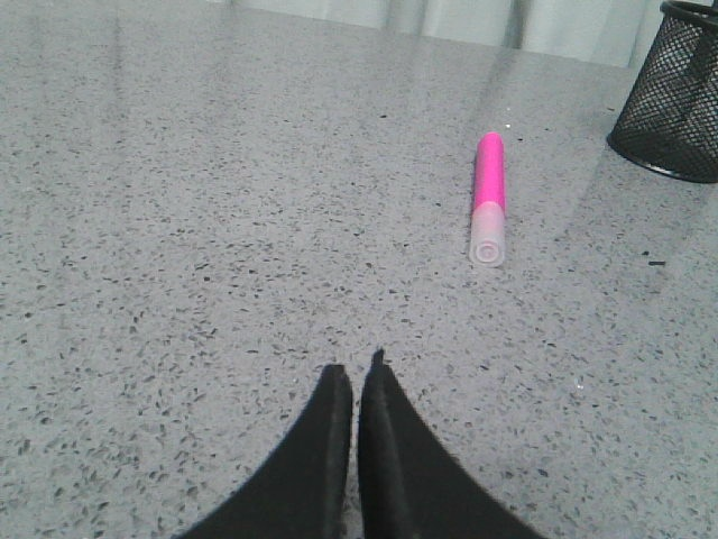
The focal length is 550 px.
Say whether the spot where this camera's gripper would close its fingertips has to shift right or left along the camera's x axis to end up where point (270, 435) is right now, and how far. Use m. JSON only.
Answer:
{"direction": "left", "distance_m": 0.025}

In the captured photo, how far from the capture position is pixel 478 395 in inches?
7.30

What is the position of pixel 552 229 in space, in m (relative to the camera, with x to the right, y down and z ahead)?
(0.100, -0.009, 0.289)

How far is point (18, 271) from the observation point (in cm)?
19.7

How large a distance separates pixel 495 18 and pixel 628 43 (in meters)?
0.162

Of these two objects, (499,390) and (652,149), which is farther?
(652,149)

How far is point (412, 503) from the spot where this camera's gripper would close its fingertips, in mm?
49

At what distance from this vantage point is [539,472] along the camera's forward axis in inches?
6.50

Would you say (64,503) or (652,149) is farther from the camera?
(652,149)

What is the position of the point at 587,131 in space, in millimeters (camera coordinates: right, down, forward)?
(174, -88, 425)

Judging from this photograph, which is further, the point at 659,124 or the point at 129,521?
the point at 659,124

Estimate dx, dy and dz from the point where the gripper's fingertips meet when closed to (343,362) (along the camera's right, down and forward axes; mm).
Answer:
(-5, 6, 71)

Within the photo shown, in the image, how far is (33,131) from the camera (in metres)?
0.279

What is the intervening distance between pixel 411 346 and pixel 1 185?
0.185 m

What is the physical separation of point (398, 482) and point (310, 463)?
0.041ft

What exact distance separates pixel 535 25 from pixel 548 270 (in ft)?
1.448

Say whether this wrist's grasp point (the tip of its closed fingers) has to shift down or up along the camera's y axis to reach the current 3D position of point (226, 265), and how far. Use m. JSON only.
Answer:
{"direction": "up", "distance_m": 0.026}

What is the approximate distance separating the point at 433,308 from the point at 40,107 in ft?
0.792

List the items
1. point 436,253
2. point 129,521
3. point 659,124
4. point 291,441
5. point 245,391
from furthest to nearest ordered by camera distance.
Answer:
point 659,124
point 436,253
point 245,391
point 129,521
point 291,441

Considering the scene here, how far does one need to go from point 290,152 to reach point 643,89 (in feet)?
0.795

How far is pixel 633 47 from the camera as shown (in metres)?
0.635

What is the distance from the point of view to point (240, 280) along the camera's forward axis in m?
0.213

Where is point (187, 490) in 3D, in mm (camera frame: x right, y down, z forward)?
(-44, 62, 143)

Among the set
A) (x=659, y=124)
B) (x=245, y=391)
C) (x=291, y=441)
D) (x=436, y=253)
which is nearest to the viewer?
(x=291, y=441)

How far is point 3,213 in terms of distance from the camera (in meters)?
0.221

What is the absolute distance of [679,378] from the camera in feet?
0.689

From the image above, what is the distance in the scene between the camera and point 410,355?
0.640 feet
